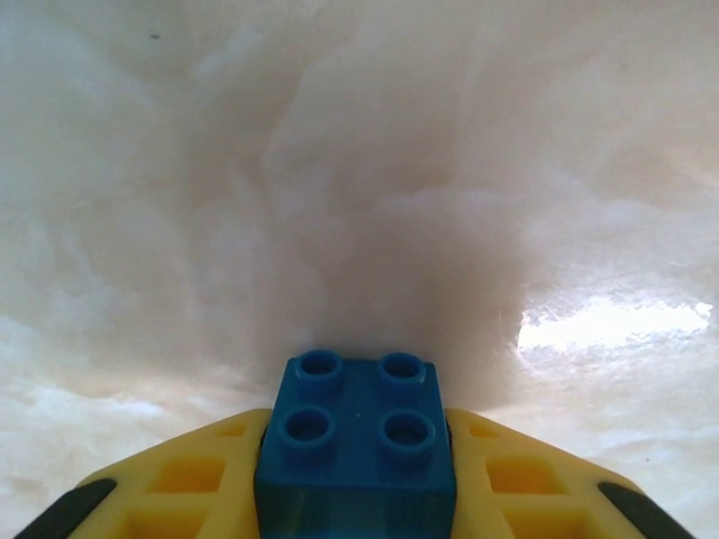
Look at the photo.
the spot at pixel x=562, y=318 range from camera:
3.4 in
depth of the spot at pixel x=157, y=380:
4.1 in
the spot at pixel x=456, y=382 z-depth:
3.8 in
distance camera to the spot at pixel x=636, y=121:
2.8 in
